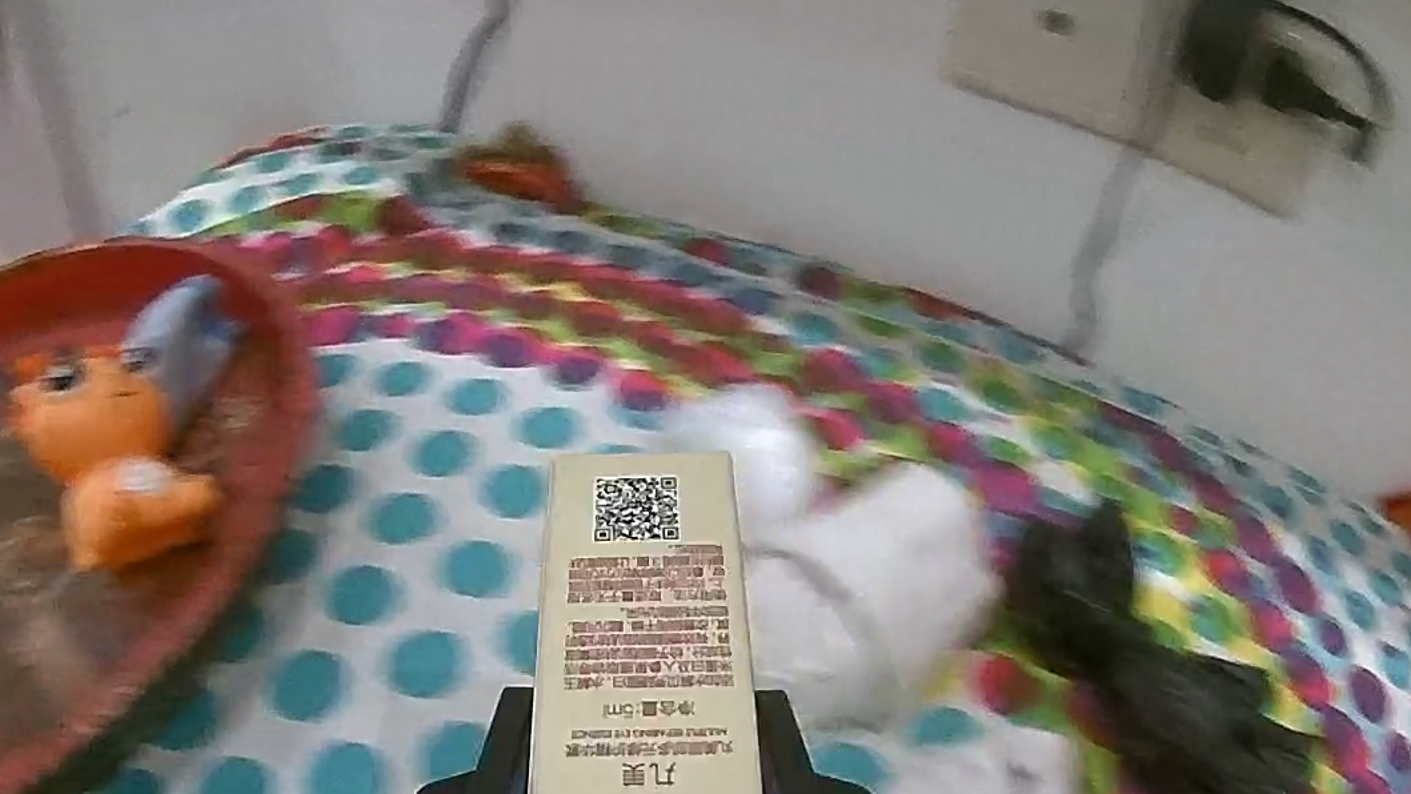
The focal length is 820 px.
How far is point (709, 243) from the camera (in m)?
0.414
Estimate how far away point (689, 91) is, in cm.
38.4
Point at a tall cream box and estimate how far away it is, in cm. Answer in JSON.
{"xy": [646, 757], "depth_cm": 9.8}
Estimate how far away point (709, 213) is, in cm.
42.6
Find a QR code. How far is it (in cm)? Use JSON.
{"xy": [640, 505], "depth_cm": 12.3}
